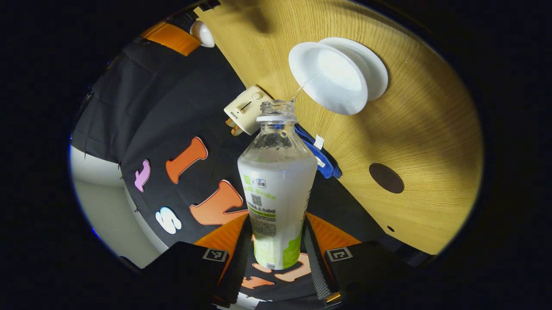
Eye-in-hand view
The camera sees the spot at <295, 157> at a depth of 0.09 metres.
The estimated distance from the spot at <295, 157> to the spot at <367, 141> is 0.19 metres.
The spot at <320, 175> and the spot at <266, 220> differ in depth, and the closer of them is the spot at <266, 220>.
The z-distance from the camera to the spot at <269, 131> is 0.10 metres.
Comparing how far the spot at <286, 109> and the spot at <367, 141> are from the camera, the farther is the spot at <367, 141>.
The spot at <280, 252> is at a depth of 0.11 metres.
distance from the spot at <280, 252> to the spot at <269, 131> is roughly 0.14 metres
